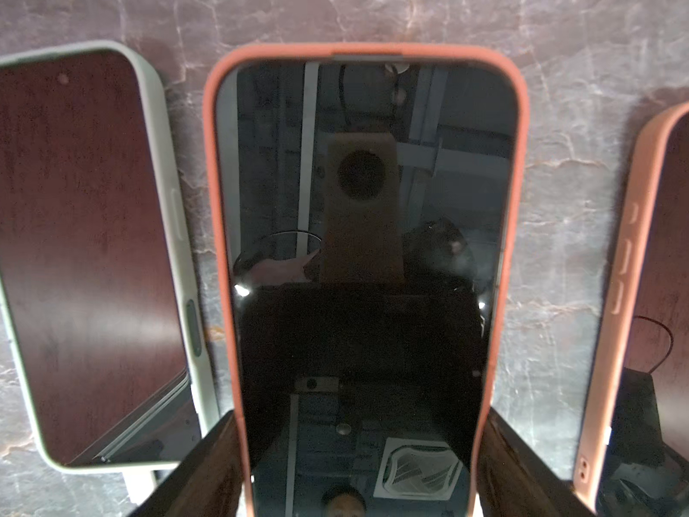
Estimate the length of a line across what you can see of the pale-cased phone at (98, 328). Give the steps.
Real span ≈ 16.6 cm
Opposite edges: (48, 49), (128, 488)
Apparent span = sqrt((128 - 48)^2 + (488 - 49)^2) = 446 px
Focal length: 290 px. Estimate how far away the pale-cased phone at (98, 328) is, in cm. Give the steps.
Depth = focal length * real span / apparent span = 290 * 16.6 / 446 = 10.8 cm
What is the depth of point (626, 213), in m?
0.105
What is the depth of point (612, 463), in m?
0.112
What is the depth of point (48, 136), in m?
0.103
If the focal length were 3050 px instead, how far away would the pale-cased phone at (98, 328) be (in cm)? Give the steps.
Depth = focal length * real span / apparent span = 3050 * 16.6 / 446 = 113.5 cm
